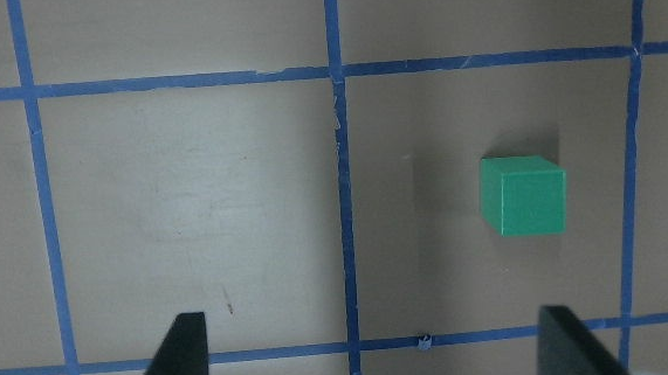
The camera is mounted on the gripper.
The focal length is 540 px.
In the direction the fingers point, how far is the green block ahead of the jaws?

approximately 24.0 cm

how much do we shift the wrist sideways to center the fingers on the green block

13.4 cm to the right

